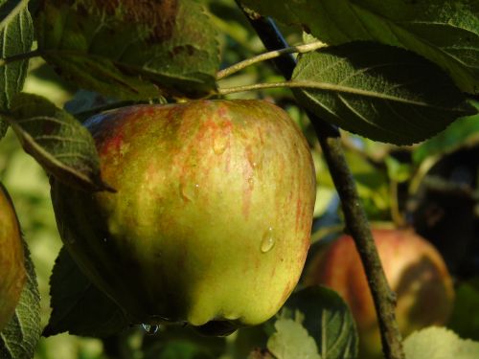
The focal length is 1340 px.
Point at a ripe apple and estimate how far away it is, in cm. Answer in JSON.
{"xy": [193, 212], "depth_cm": 39.3}
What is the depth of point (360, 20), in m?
0.417
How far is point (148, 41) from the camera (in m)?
0.350
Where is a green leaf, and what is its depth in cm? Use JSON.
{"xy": [57, 142], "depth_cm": 35.0}
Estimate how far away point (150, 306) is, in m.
0.405
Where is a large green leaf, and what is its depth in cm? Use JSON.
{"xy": [380, 92], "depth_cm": 41.8}
